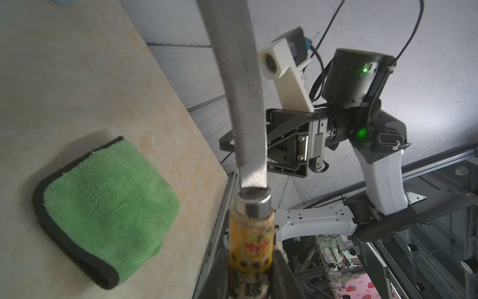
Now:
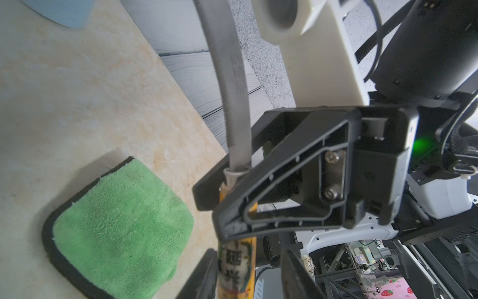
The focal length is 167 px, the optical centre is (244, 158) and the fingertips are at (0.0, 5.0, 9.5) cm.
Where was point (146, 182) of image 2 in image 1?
[136, 161]
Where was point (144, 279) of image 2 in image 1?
[133, 248]
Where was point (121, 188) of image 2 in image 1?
[113, 163]
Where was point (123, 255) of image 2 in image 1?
[113, 226]
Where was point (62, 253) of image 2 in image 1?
[53, 218]
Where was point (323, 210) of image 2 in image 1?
[295, 165]
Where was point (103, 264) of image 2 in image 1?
[93, 233]
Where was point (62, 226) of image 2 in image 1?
[52, 193]
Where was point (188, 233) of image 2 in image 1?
[174, 213]
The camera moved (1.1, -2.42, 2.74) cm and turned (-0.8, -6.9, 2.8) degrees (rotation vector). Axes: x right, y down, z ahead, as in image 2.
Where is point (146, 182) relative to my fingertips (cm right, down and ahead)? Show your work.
Match in image 1: (136, 161)
Lens distortion: small, but non-square pixels can throw off triangulation
Depth by eye ≈ 24.5 cm
Right of the camera ≈ -14.5 cm
Down from the camera ≈ 3.3 cm
From the fingertips = (right, down, depth) − fingertips = (-14.5, 3.3, 24.5) − (0.0, 5.0, 9.5) = (-14.5, -1.7, 15.0) cm
Would closing now pinch that exact spot? no
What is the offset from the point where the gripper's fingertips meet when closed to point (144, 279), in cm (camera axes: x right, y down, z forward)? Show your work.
Match in image 1: (133, 248)
Lens distortion: small
Without the rotation = (133, 248) rotated by (0.8, 6.9, -2.8) degrees = (165, 244)
Disparity in y = 244 − 279 = -35 px
Pixels from centre = 244 − 158 = 86 px
Depth = (focal length × move down − pixels from centre × move ahead) / disparity = (167 × (-2.42) − 86 × 2.74) / (-35) = (-404.14 − 235.64) / (-35) = -639.78 / (-35) = 18.3 cm
Right of the camera ≈ -11.1 cm
Down from the camera ≈ 12.4 cm
From the fingertips = (right, down, depth) − fingertips = (-11.1, 12.4, 18.3) − (0.0, 5.0, 9.5) = (-11.1, 7.4, 8.8) cm
Would closing now pinch that exact spot? no
